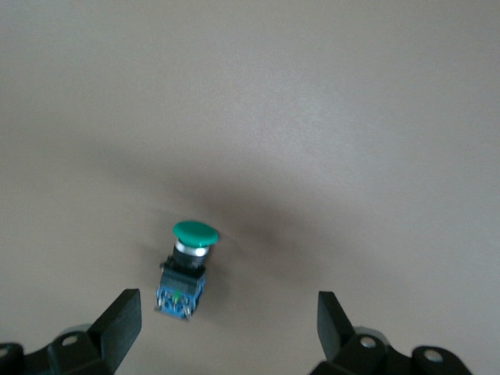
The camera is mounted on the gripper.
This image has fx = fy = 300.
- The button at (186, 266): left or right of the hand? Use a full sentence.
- To bring the tool in line with the button at (186, 266), nudge it left.
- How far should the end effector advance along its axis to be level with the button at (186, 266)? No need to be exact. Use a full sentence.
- Measured along the approach axis, the fingertips are short of the button at (186, 266) by 9 centimetres.
